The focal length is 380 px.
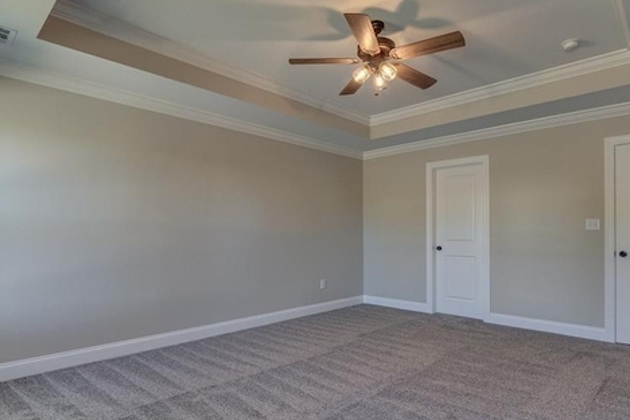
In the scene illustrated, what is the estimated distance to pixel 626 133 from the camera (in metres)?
3.67

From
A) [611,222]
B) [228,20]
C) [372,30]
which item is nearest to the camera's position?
[372,30]

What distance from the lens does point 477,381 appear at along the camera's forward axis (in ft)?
9.15

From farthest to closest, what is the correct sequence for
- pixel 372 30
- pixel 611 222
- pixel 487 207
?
pixel 487 207
pixel 611 222
pixel 372 30

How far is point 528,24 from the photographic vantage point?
2.76 m

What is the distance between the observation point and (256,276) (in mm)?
4703

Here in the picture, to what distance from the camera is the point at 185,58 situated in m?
3.45

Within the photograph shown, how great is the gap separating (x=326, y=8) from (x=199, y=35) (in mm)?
1085

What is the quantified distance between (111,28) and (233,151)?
1.76 metres

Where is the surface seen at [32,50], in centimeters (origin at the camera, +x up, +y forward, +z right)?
(114, 295, -201)

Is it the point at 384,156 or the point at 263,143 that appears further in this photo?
the point at 384,156

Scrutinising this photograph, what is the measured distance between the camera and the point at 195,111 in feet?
13.8

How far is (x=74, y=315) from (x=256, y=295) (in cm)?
186

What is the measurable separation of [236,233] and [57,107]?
6.67 ft

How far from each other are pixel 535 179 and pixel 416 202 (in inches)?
63.6

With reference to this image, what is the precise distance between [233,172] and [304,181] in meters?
1.10

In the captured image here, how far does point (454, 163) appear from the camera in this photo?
506 centimetres

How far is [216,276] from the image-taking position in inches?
171

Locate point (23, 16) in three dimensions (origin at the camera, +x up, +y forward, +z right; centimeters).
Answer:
(118, 254, -178)

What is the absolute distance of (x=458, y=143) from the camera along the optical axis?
5018mm

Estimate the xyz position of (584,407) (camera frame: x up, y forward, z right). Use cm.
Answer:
(-130, 231, 178)

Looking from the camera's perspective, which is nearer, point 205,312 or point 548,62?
point 548,62
